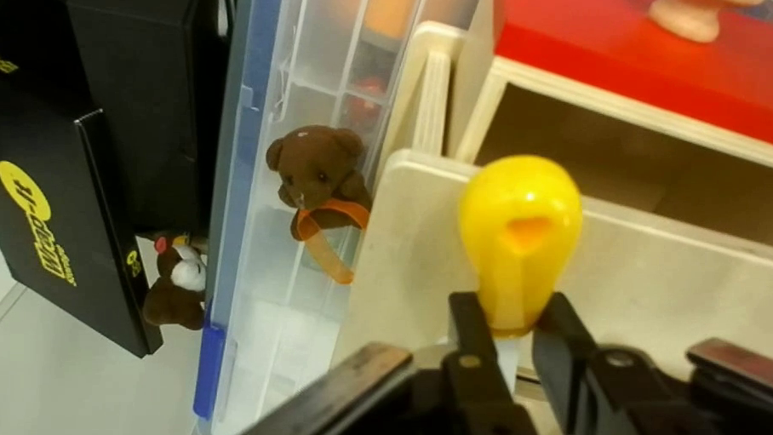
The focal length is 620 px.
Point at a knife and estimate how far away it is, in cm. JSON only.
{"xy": [519, 204], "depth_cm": 14.0}
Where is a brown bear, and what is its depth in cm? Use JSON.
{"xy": [318, 169], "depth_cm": 27.0}
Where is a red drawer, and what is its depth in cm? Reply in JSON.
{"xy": [677, 68], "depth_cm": 16.0}
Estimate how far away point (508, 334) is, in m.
0.17
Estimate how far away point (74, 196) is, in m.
0.41
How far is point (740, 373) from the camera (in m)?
0.12
